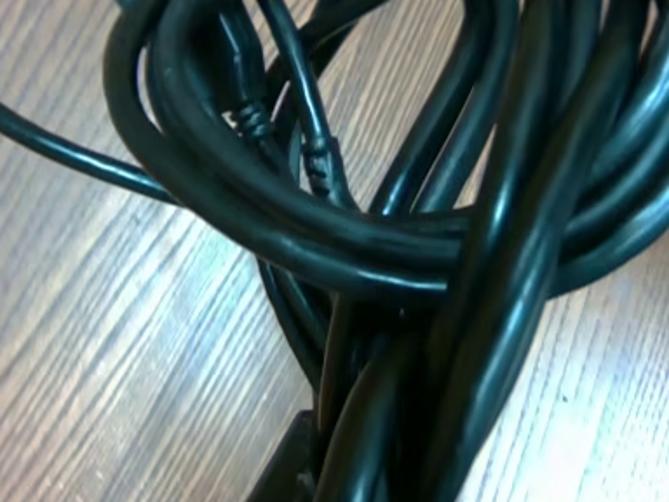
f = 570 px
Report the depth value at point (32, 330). Roughly 26.8 centimeters
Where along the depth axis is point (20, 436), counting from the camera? Roughly 26.0 centimeters
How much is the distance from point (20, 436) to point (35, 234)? Roughly 9.2 centimeters
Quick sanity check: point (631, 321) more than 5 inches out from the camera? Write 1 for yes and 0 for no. 1
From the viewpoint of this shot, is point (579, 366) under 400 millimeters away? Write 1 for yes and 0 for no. 1
